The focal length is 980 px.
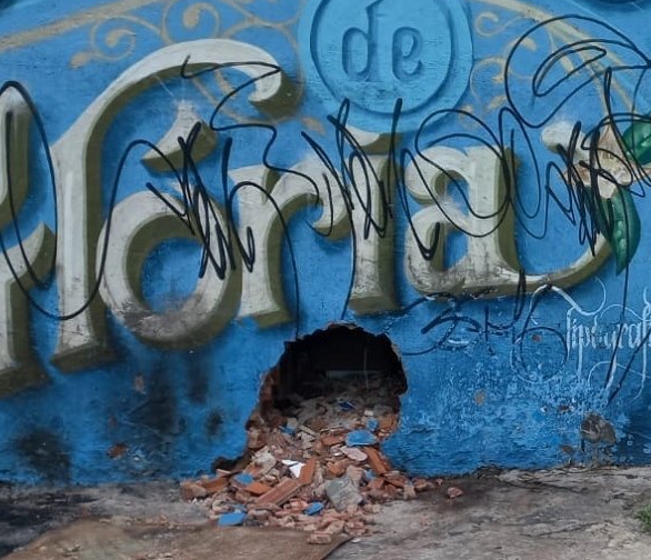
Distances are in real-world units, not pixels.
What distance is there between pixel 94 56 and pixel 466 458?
10.6 ft

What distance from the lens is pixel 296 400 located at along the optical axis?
643 cm

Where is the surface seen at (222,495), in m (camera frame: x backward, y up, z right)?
(-5.76, -1.23, -0.58)

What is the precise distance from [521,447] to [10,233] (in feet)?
10.8

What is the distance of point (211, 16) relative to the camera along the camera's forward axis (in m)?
5.86

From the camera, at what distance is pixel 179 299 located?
597 centimetres

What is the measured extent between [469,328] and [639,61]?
1.95 metres

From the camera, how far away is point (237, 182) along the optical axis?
590 cm

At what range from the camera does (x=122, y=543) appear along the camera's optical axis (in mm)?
5192

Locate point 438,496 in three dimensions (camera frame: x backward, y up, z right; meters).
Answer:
(-5.70, -1.26, 0.66)

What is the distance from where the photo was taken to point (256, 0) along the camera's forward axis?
5849mm

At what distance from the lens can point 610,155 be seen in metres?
5.89

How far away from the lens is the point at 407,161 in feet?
19.3

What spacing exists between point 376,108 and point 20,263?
2.26 meters

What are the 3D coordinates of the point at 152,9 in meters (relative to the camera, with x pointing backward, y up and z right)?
(-5.88, 1.57, -0.99)

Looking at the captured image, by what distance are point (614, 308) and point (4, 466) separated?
12.4 ft

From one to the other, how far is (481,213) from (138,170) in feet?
6.70

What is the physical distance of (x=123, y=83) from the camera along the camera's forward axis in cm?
589
